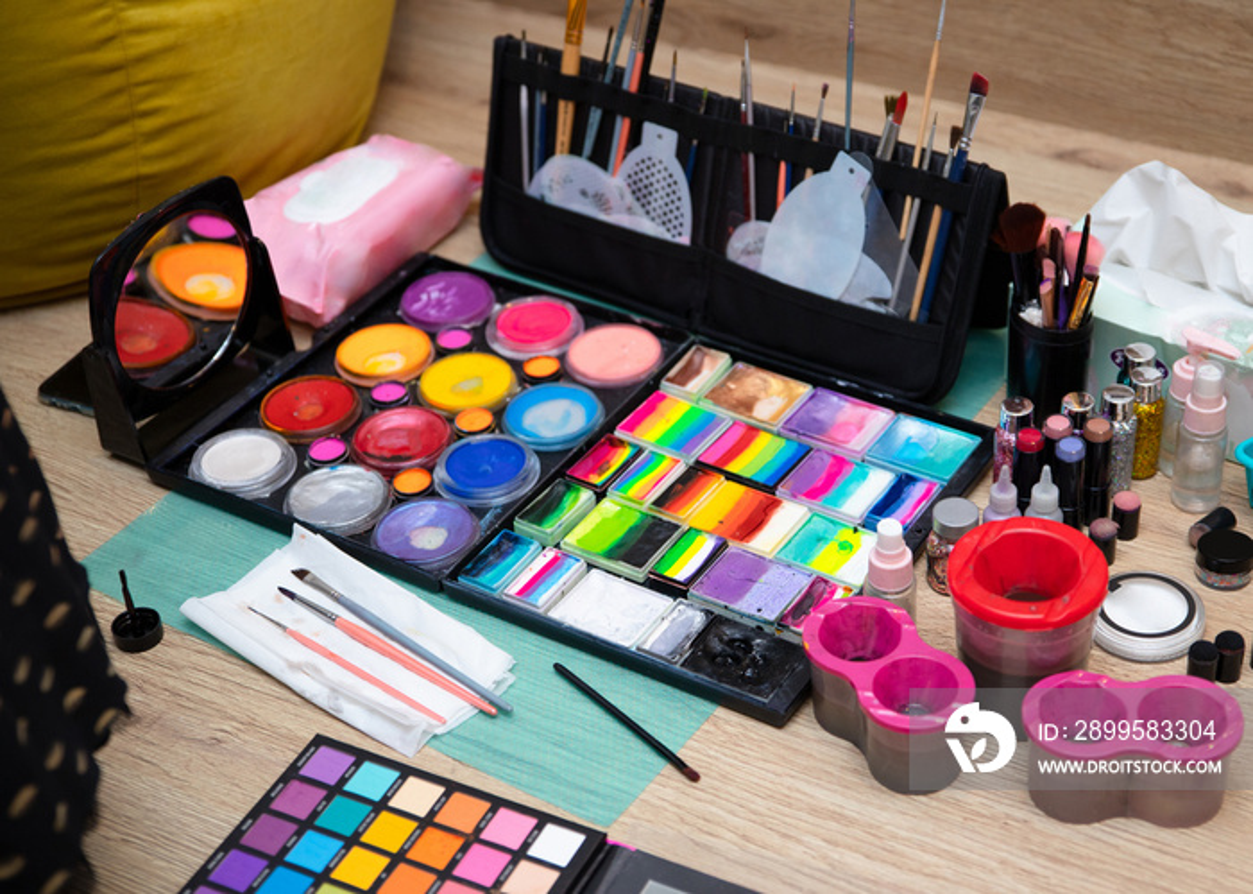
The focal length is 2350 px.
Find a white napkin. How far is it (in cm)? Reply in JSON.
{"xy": [346, 647], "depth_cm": 133.9}
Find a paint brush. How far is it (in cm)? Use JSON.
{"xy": [956, 178], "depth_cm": 142.2}
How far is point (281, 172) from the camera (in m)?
1.708
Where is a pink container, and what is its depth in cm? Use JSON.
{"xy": [1130, 747], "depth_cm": 119.4}
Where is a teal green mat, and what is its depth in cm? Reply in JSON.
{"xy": [503, 742], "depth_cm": 129.0}
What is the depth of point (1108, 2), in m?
1.697
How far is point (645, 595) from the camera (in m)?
1.364
